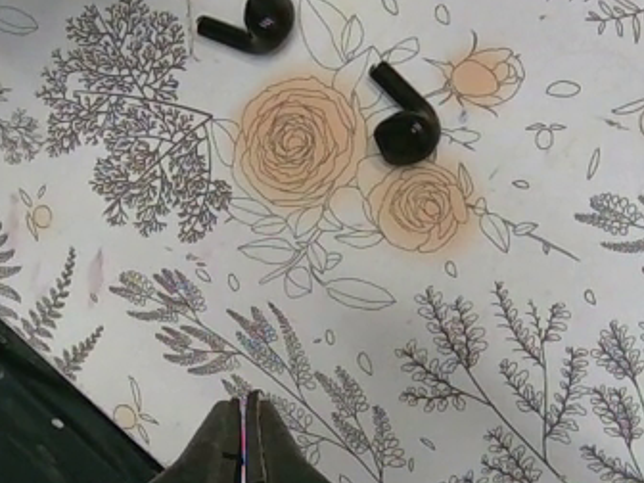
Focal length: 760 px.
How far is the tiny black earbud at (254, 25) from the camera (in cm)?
23.2
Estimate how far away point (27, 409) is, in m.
0.264
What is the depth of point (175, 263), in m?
0.241
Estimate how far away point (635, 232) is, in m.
0.199
